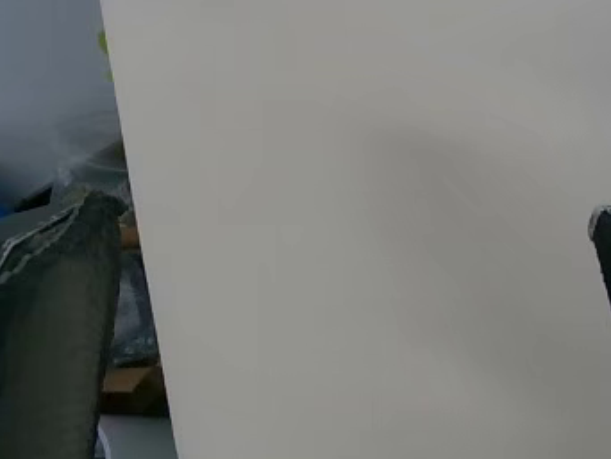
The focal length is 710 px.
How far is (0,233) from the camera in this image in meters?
0.073

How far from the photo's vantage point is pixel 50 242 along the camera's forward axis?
7.4cm

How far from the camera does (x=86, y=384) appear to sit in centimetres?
8.1

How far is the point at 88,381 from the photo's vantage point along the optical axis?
0.082 metres

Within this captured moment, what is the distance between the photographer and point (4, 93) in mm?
803

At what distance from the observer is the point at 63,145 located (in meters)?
0.854

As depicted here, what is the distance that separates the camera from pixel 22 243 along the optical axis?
71mm
